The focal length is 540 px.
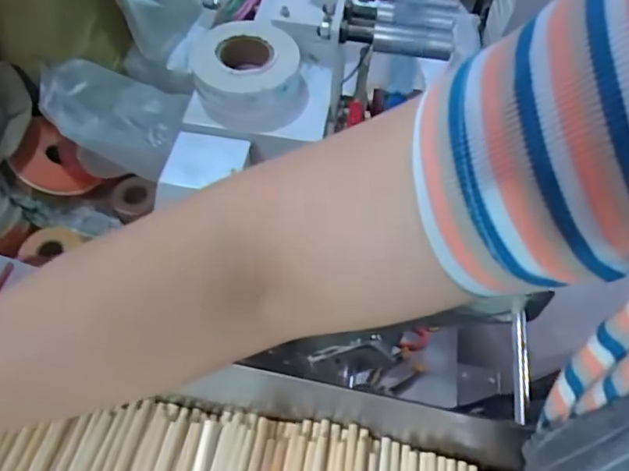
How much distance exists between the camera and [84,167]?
170.9 cm

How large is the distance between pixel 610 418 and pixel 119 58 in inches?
77.65

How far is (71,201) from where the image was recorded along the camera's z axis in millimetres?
1753

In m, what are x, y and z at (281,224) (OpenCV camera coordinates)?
(-0.013, -0.004, 0.209)

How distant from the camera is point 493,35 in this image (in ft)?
6.777

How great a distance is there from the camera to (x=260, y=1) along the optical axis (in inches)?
36.64

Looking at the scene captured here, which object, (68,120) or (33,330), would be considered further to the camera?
(68,120)

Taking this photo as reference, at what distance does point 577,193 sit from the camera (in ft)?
0.497

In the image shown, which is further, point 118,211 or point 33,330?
point 118,211

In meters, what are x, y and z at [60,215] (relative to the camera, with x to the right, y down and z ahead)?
(-0.831, -0.065, 1.753)

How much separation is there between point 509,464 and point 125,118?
1698 millimetres

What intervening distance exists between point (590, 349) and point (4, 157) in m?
1.852

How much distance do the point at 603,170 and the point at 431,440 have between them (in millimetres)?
184

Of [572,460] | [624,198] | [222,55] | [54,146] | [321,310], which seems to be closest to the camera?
[624,198]

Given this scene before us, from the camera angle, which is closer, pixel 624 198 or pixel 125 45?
pixel 624 198

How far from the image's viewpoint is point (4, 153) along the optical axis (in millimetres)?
1685

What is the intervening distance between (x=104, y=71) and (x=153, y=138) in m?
0.250

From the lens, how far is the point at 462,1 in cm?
247.1

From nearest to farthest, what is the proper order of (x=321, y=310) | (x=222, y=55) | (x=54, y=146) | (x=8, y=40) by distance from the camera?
1. (x=321, y=310)
2. (x=222, y=55)
3. (x=8, y=40)
4. (x=54, y=146)

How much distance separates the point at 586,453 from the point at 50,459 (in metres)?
0.256

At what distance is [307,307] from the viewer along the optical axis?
22.1 cm

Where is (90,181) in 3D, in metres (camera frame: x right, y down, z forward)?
(-0.726, -0.176, 1.741)

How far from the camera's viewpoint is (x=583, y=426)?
18.3 cm
